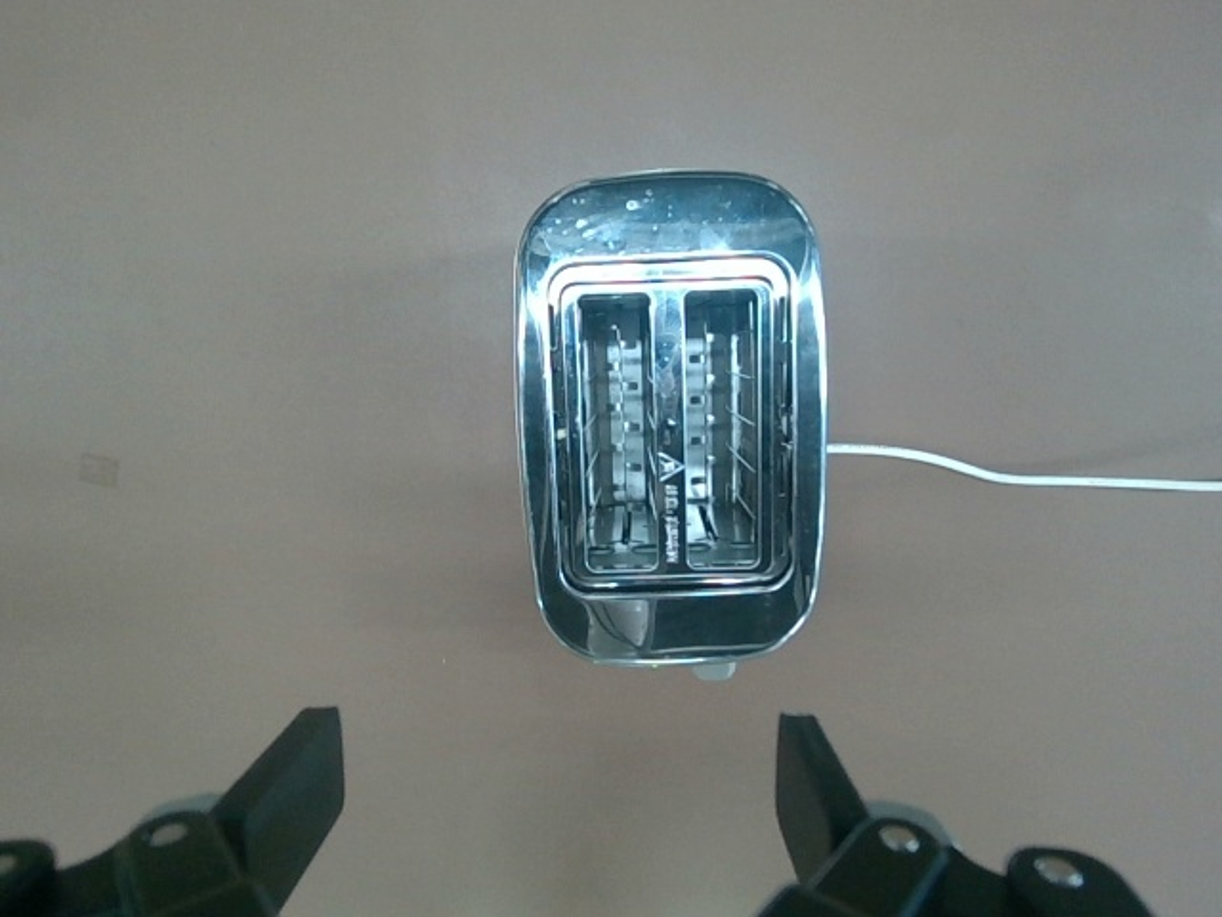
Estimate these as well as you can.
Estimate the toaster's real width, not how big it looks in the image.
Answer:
Close to 6.1 in.
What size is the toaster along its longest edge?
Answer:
It comes to about 9.7 in.
